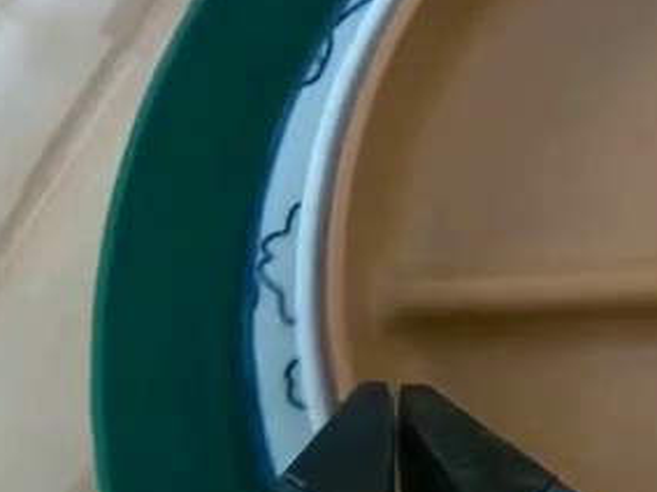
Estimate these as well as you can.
**depth of the point at (579,476)
In cm, please. Leave out the unit.**
12.7

**depth of the point at (523,170)
In cm, please. Leave out the unit.**
13.6

**depth of the point at (140,377)
In cm, please. Leave out the unit.**
14.1

